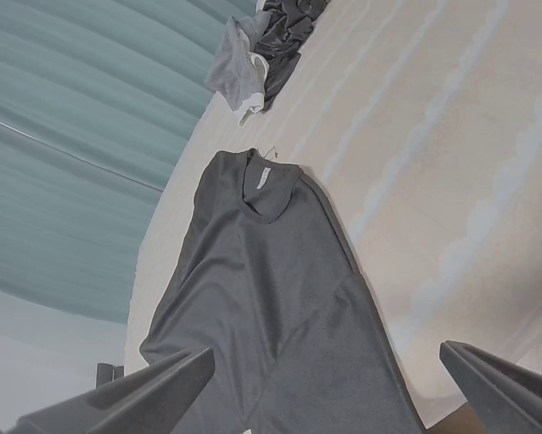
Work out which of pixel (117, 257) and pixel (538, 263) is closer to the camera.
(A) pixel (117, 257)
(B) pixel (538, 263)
(B)
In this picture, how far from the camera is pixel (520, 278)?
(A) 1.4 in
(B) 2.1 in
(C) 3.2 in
(C)
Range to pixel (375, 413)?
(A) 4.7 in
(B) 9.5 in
(A)
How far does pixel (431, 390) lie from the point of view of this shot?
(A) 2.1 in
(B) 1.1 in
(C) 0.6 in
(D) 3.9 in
(D)
